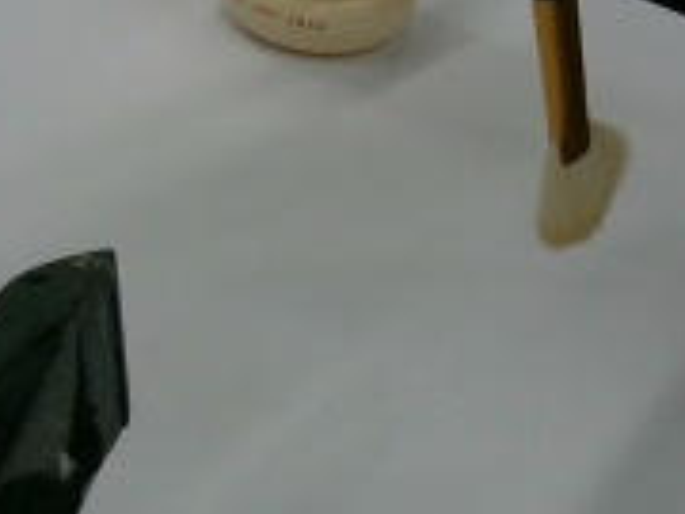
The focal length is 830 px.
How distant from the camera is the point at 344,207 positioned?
332 millimetres

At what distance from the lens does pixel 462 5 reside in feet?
1.578

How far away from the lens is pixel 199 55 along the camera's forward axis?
0.403 metres

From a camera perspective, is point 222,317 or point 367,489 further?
point 222,317

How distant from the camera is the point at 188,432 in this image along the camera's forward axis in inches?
9.65

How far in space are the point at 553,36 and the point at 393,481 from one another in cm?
14.7

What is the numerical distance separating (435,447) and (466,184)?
0.451 ft

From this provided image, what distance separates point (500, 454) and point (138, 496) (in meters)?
0.107

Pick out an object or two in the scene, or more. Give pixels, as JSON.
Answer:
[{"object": "pale bristles", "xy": [580, 188]}]

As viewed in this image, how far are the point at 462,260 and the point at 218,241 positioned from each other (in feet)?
0.304

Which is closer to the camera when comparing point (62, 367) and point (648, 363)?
point (62, 367)

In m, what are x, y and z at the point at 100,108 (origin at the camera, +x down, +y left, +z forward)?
(-0.065, 0.105, 0.360)

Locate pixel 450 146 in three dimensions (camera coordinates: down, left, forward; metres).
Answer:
(-0.050, -0.049, 0.374)

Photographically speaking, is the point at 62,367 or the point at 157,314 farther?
the point at 157,314

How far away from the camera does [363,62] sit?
16.47 inches

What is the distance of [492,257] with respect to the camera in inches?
12.67

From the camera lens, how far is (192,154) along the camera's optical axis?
0.344 metres

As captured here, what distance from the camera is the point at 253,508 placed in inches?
9.05
